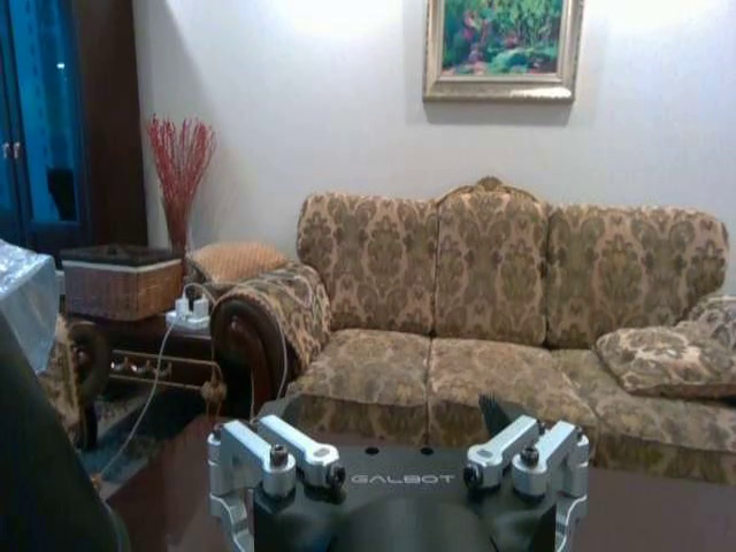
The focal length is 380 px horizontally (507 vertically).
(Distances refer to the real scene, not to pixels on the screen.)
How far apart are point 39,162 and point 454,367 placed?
240.5 cm

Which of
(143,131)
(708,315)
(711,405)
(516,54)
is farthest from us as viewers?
(143,131)

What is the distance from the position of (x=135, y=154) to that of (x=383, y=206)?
5.336ft

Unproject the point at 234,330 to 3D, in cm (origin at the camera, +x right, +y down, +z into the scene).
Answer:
(-53.4, 14.5, 144.1)

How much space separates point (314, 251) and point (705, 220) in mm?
1841

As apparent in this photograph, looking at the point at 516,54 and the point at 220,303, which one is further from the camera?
the point at 516,54

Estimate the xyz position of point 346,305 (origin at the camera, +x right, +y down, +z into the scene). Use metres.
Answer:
(-0.128, 0.094, 1.922)

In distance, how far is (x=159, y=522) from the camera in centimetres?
69.7

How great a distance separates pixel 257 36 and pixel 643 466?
2402 millimetres

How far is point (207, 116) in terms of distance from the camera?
2301 mm

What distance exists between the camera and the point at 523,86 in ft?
6.563

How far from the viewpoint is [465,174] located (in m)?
2.112

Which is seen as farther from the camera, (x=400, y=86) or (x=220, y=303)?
(x=400, y=86)

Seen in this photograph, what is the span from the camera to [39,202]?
6.933 ft

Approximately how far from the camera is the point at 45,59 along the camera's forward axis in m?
2.012

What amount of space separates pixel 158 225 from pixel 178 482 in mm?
2023

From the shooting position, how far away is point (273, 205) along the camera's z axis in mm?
2306

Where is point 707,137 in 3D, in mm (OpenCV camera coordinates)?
(1721, -549, 1894)

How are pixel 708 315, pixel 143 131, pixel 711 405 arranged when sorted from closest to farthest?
pixel 711 405, pixel 708 315, pixel 143 131

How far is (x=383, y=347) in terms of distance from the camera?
5.438ft

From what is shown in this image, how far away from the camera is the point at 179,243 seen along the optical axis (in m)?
2.229

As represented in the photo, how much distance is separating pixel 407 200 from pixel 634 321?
1.140 m

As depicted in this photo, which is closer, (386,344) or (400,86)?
(386,344)
